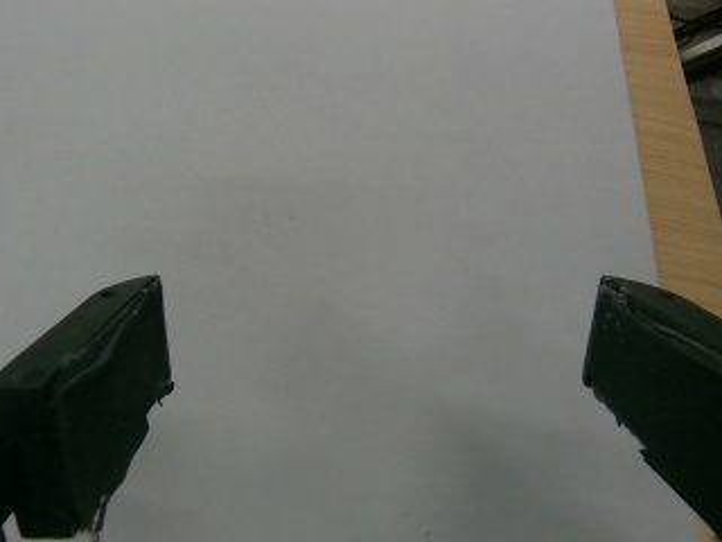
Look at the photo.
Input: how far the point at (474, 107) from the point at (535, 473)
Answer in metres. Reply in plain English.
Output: The point at (474, 107) and the point at (535, 473) sit about 0.140 m from each other.
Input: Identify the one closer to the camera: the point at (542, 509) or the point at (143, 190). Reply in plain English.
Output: In the depth comparison of the point at (542, 509) and the point at (143, 190), the closer one is the point at (542, 509).
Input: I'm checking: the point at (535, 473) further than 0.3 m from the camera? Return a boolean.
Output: false
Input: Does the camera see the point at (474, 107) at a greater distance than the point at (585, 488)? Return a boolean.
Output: true
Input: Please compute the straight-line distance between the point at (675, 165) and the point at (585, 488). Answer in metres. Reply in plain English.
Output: A string stretched from the point at (675, 165) to the point at (585, 488) would measure 0.149 m.
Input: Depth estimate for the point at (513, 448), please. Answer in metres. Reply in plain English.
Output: The depth of the point at (513, 448) is 0.137 m.
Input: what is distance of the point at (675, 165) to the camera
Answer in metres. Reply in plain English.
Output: Seen from the camera, the point at (675, 165) lies at a depth of 0.213 m.
